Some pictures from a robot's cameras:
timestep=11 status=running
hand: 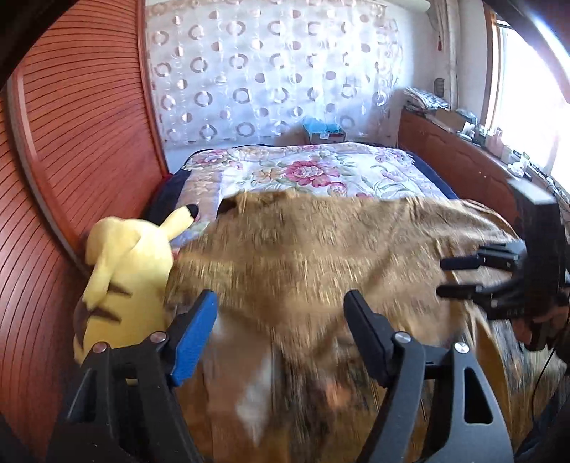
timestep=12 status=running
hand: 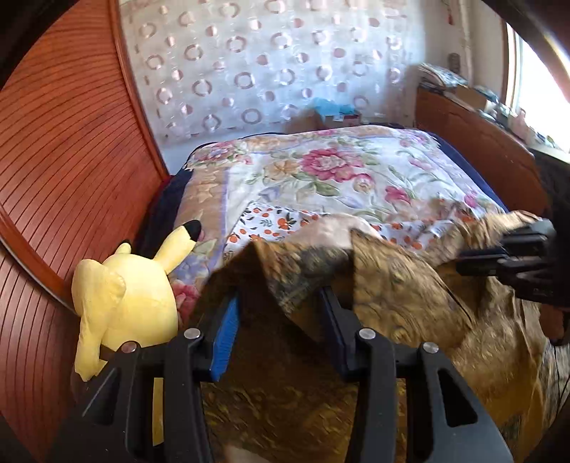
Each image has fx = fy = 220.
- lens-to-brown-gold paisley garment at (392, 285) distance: 0.134 meters
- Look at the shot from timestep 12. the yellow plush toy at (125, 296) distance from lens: 0.267 meters
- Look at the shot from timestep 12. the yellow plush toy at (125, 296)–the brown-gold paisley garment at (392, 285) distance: 0.343 meters
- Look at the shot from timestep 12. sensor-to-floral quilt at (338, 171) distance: 0.749 meters
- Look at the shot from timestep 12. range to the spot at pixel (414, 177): 0.705 meters
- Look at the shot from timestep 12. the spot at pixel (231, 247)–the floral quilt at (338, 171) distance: 0.489 meters
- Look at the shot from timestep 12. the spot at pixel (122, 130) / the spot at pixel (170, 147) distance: 1.147 meters
